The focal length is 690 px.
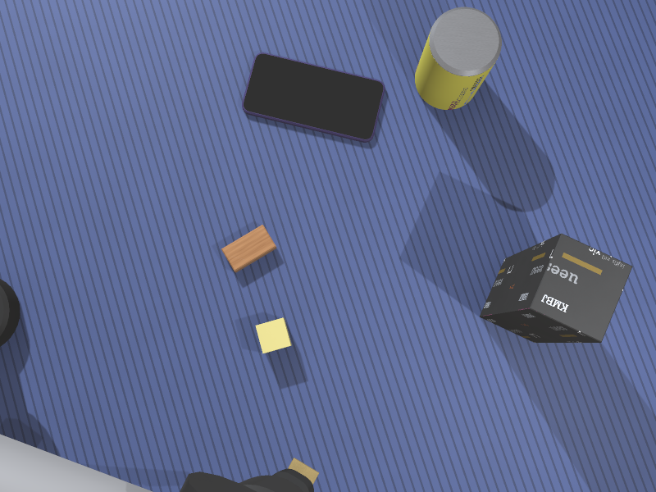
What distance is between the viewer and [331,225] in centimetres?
77.8

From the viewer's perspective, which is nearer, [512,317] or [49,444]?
[512,317]

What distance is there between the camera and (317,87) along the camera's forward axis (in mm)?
792

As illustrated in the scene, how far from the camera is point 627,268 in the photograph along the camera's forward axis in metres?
0.593

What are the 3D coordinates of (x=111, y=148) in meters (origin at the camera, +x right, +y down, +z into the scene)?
(-0.247, -0.112, 0.786)

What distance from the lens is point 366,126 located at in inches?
30.97

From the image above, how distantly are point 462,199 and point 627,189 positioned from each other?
191 mm

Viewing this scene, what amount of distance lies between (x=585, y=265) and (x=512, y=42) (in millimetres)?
338

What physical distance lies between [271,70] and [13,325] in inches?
15.75

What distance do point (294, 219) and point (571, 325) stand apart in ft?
1.070

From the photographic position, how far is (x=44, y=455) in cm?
29.9

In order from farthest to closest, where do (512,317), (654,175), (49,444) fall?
(654,175), (49,444), (512,317)

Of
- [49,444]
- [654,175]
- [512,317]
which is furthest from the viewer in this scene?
[654,175]

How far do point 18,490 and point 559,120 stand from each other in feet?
2.290

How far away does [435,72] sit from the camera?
71.8cm

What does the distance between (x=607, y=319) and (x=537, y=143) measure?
0.277m

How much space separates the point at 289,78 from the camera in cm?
79.3

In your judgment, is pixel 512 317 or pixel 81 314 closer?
pixel 512 317

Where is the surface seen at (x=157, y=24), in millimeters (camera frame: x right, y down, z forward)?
(-199, -260, 808)

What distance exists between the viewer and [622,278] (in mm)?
592

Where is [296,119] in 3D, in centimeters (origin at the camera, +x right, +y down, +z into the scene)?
(-3.6, -14.4, 78.6)

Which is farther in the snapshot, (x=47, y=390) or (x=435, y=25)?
(x=47, y=390)

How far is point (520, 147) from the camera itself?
2.609 ft
